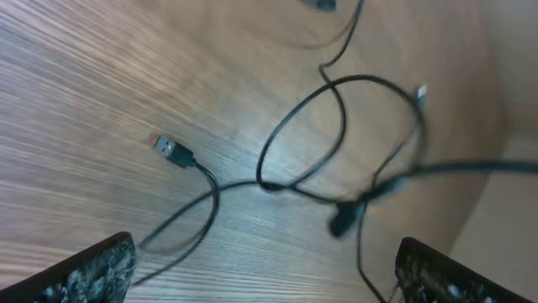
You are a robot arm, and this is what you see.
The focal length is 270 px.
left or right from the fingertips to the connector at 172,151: left
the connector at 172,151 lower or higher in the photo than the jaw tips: higher
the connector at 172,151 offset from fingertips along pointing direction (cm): 12.0
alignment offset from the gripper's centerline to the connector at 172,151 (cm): left: 7.5, down: 2.0
